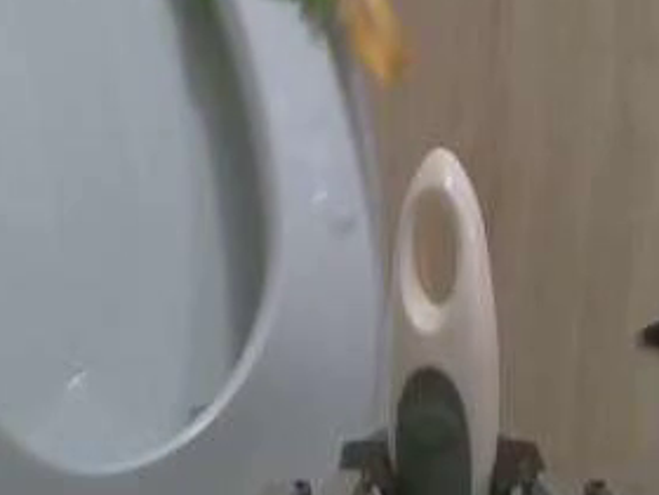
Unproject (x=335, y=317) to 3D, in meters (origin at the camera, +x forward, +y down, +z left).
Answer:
(0.474, 0.032, -0.005)

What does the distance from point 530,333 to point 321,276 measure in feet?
1.199

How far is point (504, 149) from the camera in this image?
809 millimetres

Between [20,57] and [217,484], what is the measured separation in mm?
205

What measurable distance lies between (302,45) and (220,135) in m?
0.070

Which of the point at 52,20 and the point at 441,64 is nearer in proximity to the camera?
the point at 52,20

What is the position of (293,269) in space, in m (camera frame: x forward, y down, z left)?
(0.453, 0.010, 0.020)

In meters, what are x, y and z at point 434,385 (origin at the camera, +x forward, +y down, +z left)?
(0.170, 0.023, -0.024)

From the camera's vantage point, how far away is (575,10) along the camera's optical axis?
77.0 centimetres

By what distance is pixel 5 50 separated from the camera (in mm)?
431

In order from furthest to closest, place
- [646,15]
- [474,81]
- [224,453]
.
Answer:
1. [474,81]
2. [646,15]
3. [224,453]

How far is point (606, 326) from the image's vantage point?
0.710 meters

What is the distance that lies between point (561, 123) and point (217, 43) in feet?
1.336

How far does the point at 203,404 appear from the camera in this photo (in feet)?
1.579

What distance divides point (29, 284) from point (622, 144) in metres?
0.539

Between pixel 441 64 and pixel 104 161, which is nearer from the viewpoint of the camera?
pixel 104 161

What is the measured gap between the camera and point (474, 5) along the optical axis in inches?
33.75

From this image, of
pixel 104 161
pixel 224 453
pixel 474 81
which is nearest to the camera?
pixel 224 453

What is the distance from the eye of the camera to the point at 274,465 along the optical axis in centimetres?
44.9

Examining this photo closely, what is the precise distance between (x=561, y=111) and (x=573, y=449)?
0.254 m

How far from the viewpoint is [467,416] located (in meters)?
0.166

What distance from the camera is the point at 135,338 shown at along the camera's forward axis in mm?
463

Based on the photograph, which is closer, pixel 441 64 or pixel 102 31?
pixel 102 31
